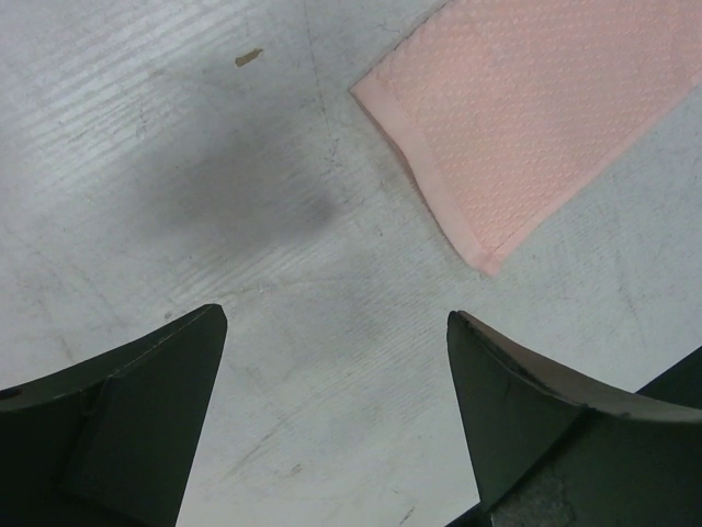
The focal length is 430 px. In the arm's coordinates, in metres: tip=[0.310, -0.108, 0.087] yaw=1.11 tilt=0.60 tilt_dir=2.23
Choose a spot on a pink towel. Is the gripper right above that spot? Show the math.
Pink towel: pixel (508, 101)
Where the gripper would land: (297, 252)
Error right in the picture ≈ 0.111 m
Error up in the picture ≈ 0.072 m
Picture right, in the arm's axes = (cos(yaw), sin(yaw)) = (cos(1.11), sin(1.11)) = (0.445, 0.896)
Picture up, in the arm's axes = (-sin(yaw), cos(yaw)) = (-0.896, 0.445)
Move = error right * picture right + error up * picture up = 0.111 * (0.445, 0.896) + 0.072 * (-0.896, 0.445) = (-0.015, 0.131) m
Goal = tip + move = (0.310, -0.108) + (-0.015, 0.131) = (0.295, 0.023) m
Distance to move = sqrt((-0.015)^2 + 0.131^2) = 0.132 m
Lined up (within 0.02 m)? 0.132 >= 0.02, so no
